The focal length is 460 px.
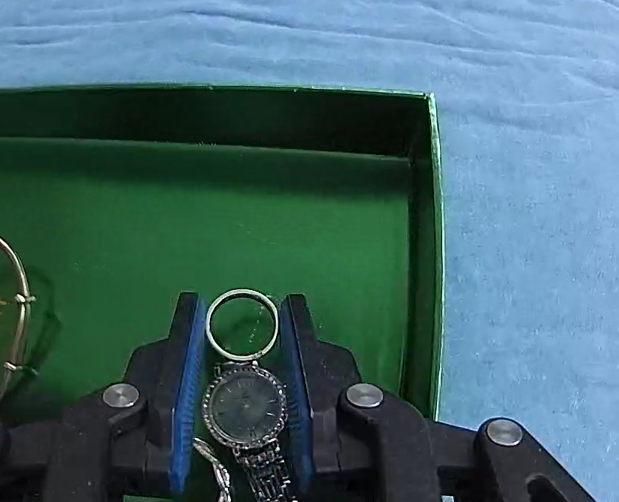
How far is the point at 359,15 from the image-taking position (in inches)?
8.36

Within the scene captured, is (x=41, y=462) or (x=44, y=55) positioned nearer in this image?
(x=41, y=462)

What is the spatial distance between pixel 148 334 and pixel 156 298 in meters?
0.01

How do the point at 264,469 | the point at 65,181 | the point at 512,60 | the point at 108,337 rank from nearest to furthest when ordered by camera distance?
1. the point at 264,469
2. the point at 108,337
3. the point at 65,181
4. the point at 512,60

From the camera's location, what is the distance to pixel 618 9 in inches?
8.53

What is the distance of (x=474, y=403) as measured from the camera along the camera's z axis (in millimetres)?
132

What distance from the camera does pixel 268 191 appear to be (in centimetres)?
16.0

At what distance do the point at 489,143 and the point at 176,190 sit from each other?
12.3 cm

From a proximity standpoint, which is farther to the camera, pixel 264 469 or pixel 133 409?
pixel 264 469

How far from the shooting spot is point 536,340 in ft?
0.46

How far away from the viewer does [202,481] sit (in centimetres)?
12.2

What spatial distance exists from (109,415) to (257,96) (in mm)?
107

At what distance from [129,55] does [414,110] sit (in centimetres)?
14.9

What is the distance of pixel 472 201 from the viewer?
0.16 meters

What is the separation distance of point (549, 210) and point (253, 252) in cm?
11.1

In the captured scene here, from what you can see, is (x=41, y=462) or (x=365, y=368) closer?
(x=41, y=462)

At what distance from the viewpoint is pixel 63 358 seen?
137 mm

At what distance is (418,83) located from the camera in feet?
0.62

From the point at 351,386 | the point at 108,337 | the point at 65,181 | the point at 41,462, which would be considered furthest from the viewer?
the point at 65,181

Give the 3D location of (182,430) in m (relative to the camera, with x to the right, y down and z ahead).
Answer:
(-0.022, 0.034, 0.079)

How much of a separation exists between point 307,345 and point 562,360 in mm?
92

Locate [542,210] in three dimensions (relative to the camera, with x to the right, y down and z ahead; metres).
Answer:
(0.088, -0.012, 0.159)

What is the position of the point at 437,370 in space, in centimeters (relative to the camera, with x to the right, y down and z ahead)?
(3.0, 2.8, 10.3)
